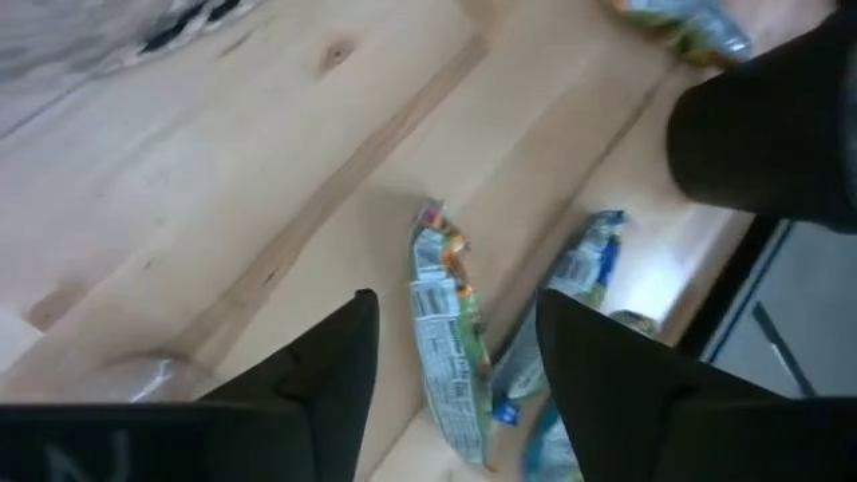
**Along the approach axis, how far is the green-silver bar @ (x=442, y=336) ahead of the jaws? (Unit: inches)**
About 2.8 in.

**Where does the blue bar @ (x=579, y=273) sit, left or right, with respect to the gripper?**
Right.

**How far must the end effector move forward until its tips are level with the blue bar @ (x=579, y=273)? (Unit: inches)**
About 4.5 in.

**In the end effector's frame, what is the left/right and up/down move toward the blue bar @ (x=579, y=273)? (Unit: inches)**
2.7 in to the right and 1.7 in down.

